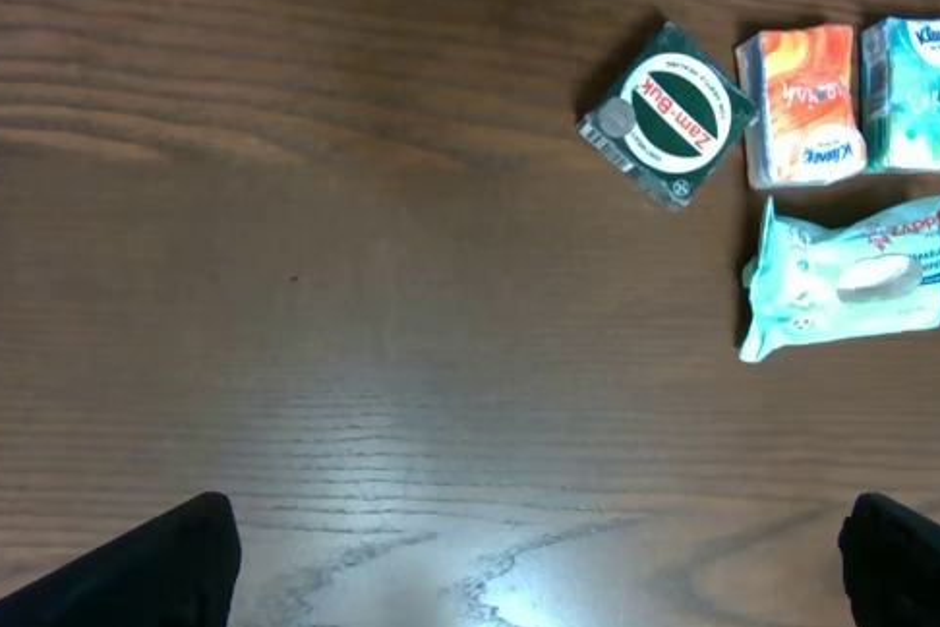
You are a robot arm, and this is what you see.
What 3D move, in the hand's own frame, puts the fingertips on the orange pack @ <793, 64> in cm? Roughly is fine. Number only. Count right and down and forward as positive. (+12, -5, +25)
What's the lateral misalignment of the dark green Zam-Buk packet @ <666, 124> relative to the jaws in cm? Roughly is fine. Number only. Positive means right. +6
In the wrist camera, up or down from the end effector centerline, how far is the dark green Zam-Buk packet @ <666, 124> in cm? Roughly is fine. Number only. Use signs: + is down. -2
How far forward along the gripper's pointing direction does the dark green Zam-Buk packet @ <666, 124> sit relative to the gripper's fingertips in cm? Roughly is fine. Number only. 23
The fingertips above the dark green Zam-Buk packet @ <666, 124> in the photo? no
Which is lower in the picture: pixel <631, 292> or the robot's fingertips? the robot's fingertips
